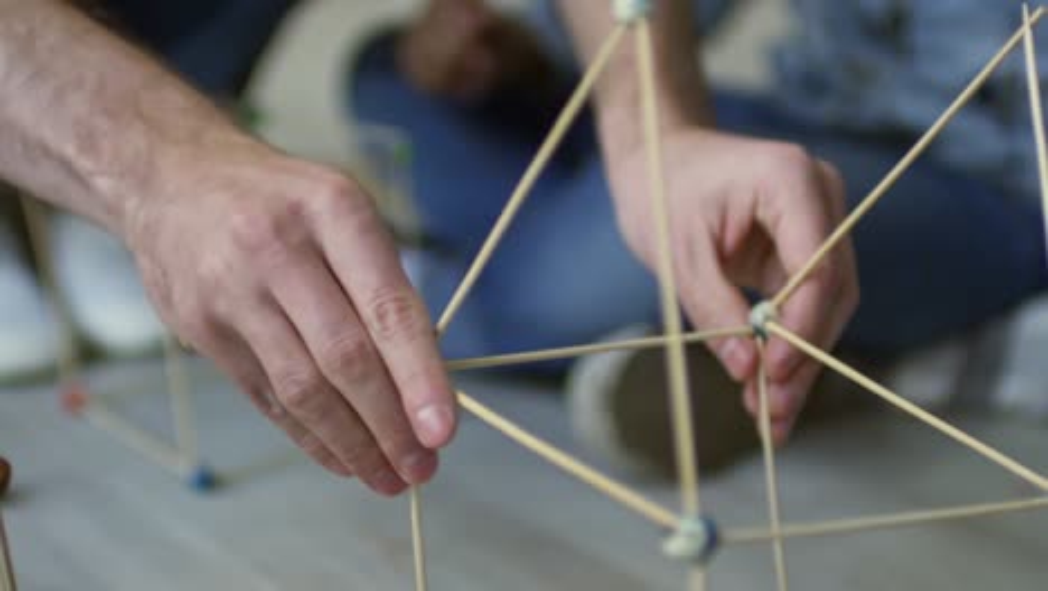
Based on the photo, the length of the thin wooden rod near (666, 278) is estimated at 18.0 cm.
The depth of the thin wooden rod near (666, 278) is 65.8 cm.
